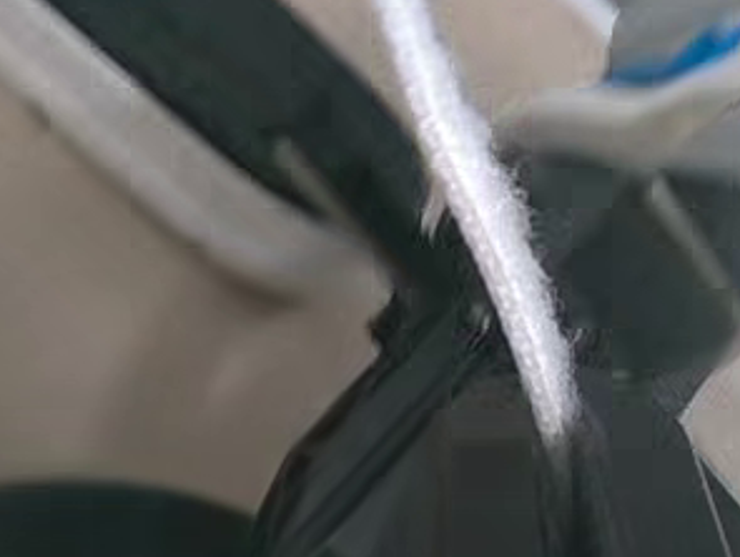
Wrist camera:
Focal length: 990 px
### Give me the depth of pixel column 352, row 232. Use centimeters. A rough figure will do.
Roughly 19 cm

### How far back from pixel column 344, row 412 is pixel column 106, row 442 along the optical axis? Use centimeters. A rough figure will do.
Roughly 3 cm

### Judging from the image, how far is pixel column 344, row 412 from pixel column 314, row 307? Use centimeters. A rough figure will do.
Roughly 10 cm

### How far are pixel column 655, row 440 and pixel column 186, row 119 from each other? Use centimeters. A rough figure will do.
Roughly 18 cm

